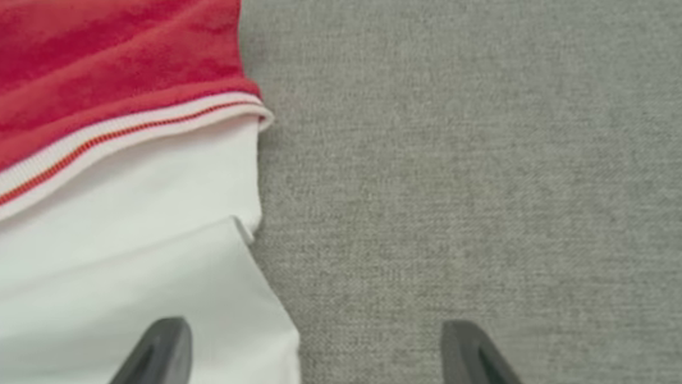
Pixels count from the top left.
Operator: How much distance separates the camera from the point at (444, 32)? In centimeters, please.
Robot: That's 21.7cm.
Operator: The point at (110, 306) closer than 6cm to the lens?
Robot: no
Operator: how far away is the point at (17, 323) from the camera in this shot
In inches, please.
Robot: The depth is 4.8in.
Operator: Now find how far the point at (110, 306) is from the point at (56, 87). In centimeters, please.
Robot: 8.0cm
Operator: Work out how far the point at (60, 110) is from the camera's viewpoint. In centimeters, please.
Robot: 17.1cm, roughly.
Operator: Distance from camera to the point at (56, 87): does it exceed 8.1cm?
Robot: yes
